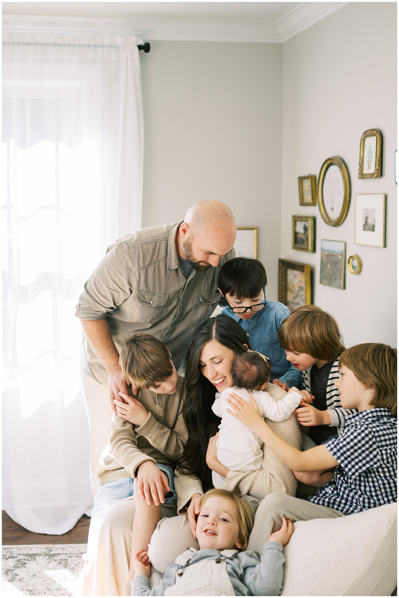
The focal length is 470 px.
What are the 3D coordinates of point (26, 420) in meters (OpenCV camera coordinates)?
(-1.07, 0.75, 2.90)

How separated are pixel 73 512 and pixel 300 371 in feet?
6.25

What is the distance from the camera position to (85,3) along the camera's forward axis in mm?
2531

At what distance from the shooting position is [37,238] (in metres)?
2.84

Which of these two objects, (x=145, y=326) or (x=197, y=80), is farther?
(x=197, y=80)

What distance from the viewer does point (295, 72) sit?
279 cm

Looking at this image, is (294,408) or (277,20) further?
(277,20)

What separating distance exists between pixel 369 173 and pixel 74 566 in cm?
244

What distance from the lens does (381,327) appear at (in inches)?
78.8

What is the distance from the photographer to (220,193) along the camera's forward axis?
299 centimetres

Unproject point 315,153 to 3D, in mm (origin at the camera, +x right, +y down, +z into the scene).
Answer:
(640, -802, 2584)

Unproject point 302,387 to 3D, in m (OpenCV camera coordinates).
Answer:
(0.41, 0.35, 1.87)

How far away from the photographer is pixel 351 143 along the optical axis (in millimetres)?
2201

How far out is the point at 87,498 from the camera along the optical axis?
2.98 m

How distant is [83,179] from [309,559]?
237 cm

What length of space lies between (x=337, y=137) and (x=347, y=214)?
406 mm

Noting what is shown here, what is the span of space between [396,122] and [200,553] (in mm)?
1663

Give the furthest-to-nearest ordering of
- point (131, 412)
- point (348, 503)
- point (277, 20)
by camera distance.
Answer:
point (277, 20)
point (131, 412)
point (348, 503)

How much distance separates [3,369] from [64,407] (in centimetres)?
44

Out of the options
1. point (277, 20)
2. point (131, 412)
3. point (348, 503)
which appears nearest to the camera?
point (348, 503)

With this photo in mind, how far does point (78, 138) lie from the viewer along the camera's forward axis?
2811mm

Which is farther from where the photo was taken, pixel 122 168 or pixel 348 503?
pixel 122 168

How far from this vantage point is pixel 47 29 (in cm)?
269
